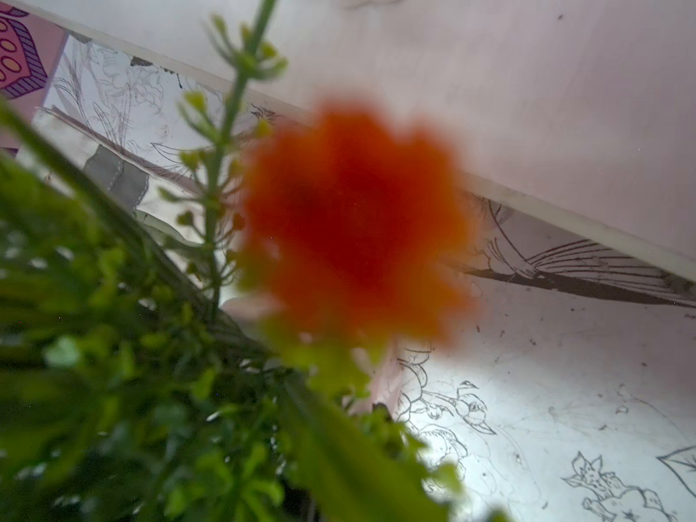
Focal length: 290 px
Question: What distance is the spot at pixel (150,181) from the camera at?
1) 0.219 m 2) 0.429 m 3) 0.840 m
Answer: 1) 0.219 m

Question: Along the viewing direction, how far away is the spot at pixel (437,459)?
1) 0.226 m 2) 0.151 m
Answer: 2) 0.151 m

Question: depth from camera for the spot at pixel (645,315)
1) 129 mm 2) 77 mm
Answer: 1) 129 mm

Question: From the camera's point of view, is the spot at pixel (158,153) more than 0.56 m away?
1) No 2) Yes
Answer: 1) No

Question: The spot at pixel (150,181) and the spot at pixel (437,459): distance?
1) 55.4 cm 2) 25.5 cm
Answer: 2) 25.5 cm

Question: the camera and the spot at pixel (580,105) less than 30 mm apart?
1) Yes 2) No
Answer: 2) No

